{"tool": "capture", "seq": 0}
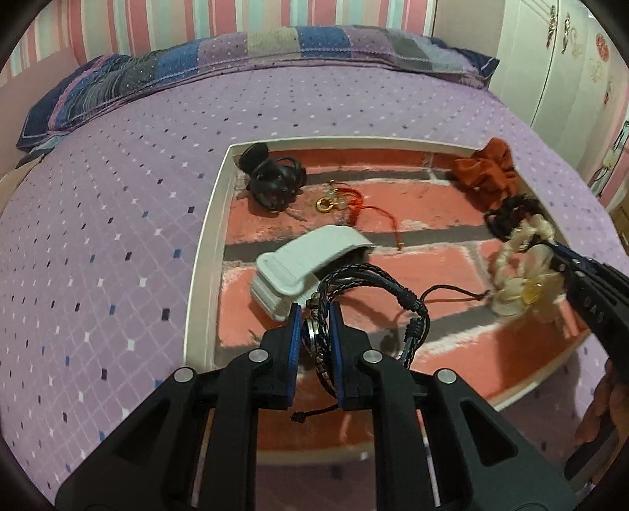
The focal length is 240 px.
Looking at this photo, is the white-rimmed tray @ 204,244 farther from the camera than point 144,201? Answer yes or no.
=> no
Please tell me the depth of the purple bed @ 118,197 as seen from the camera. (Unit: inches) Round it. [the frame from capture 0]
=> around 8in
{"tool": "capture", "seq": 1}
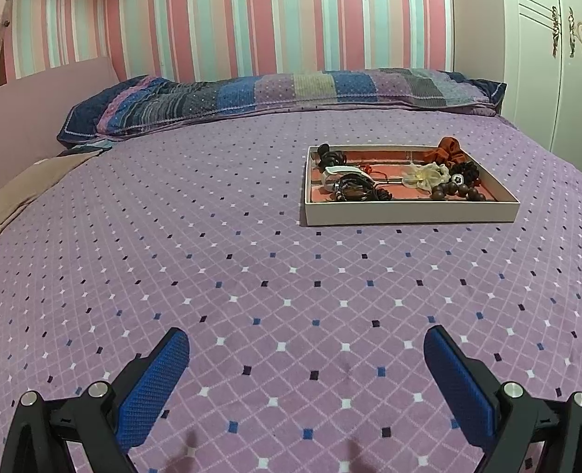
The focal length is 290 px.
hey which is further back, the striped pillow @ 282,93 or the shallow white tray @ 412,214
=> the striped pillow
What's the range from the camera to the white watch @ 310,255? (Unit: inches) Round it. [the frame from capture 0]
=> around 5in
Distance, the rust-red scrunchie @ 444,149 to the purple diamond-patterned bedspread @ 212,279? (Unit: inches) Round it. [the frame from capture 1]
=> around 19in
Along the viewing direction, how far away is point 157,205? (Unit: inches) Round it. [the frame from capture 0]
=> around 8in
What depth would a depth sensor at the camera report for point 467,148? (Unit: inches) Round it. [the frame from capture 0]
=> around 9in
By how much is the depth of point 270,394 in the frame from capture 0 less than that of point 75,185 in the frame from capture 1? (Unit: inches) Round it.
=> 24in
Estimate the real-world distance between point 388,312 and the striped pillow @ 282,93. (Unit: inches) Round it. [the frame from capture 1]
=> around 41in
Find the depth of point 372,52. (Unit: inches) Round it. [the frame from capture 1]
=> around 56in
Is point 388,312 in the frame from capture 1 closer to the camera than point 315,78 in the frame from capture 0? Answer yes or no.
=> yes
